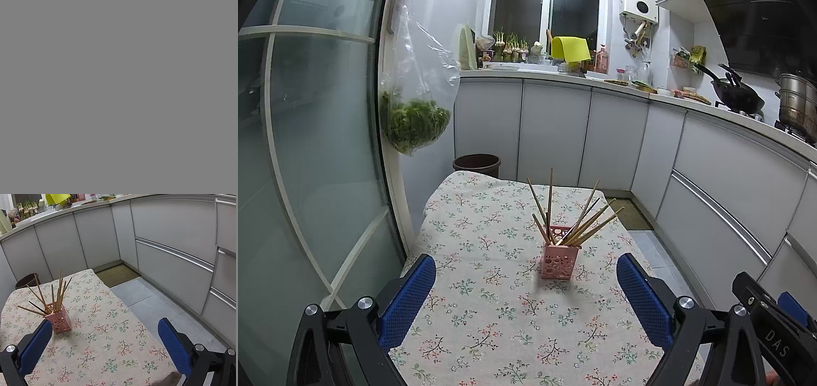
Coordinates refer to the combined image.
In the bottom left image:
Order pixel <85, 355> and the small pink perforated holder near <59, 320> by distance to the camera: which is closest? pixel <85, 355>
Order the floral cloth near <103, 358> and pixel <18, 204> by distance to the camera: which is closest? the floral cloth near <103, 358>
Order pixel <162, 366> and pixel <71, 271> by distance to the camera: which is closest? pixel <162, 366>
